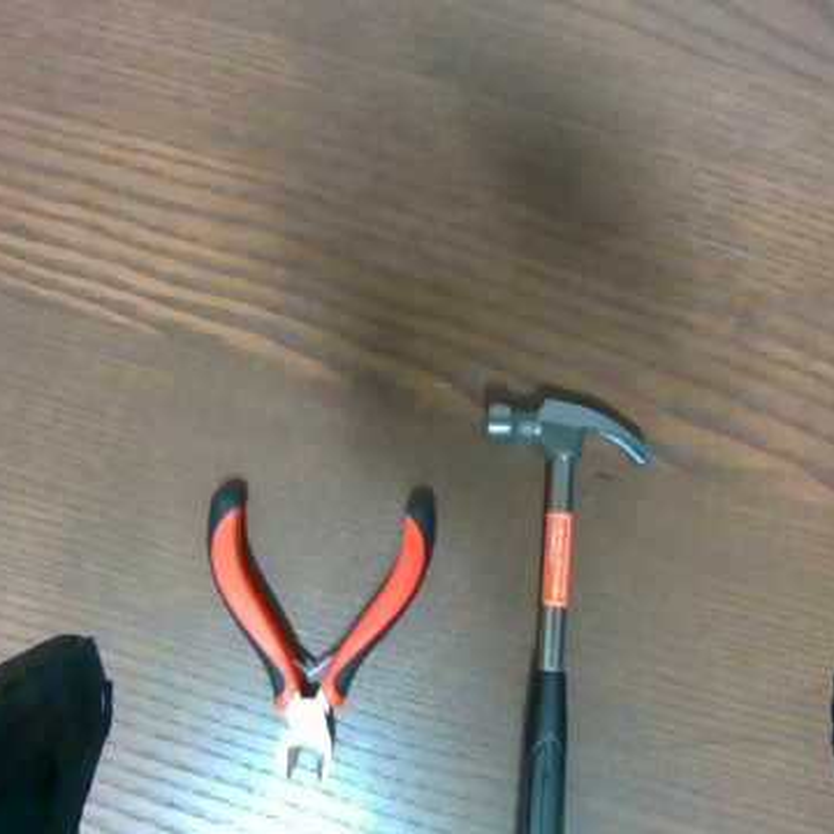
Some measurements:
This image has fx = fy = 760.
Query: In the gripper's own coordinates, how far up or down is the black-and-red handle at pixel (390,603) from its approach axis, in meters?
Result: down: 0.111 m
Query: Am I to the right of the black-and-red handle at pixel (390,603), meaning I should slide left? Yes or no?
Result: yes
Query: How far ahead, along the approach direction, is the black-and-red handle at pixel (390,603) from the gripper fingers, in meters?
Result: about 0.149 m
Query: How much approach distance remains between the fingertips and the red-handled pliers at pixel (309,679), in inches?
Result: about 5.3 in
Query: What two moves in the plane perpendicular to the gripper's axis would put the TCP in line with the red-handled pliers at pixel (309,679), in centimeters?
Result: left: 6.1 cm and down: 13.6 cm
